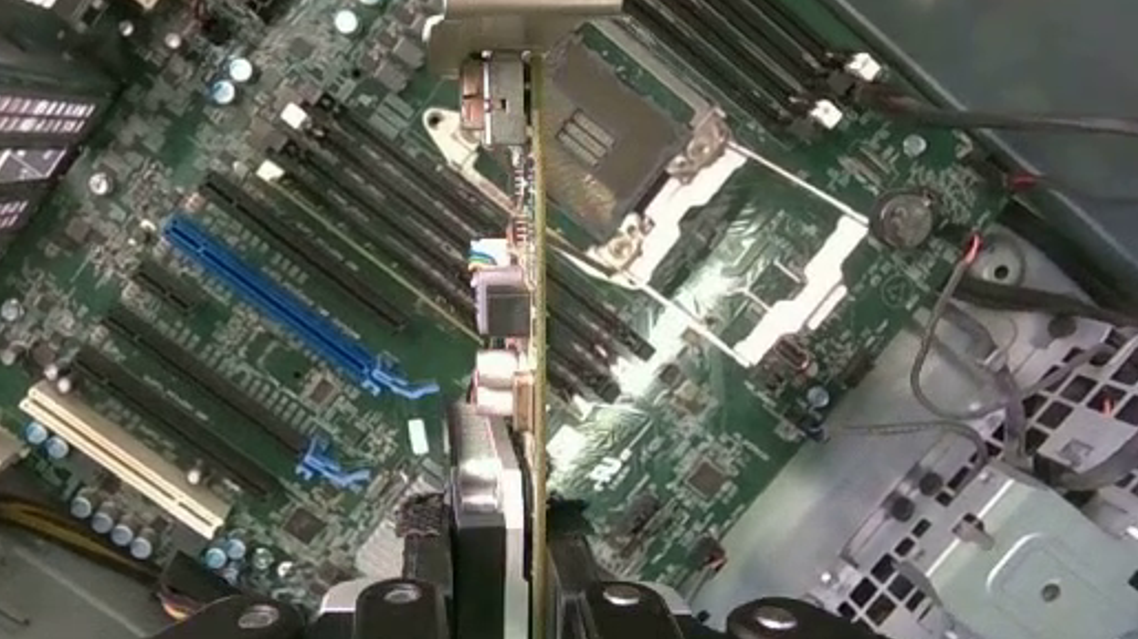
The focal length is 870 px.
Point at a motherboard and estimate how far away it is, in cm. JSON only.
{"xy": [235, 290], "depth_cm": 32.2}
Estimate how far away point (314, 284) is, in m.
0.322
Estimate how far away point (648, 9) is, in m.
0.309
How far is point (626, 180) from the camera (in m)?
0.318
